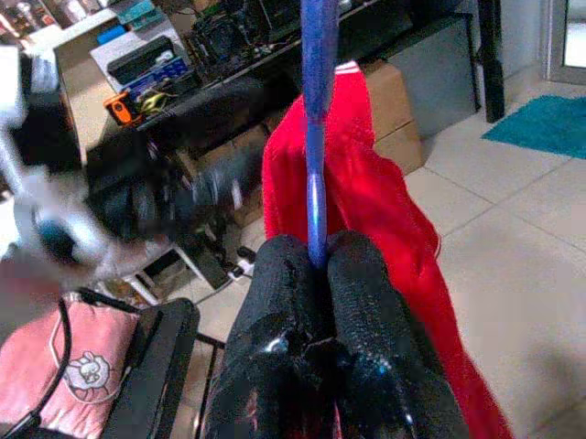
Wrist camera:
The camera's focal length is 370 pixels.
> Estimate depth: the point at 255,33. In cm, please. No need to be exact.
119
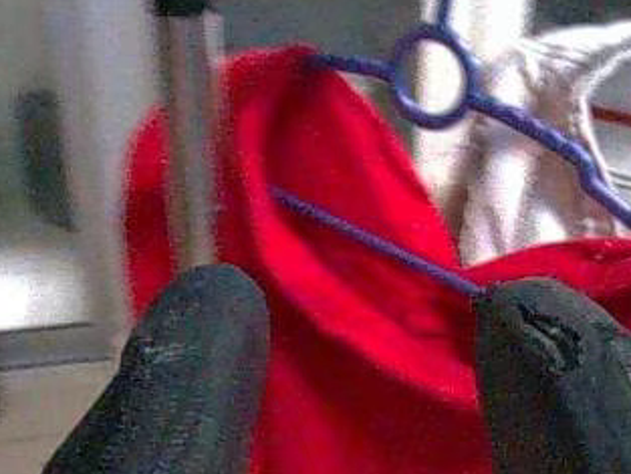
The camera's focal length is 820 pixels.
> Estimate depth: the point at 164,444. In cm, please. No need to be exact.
7
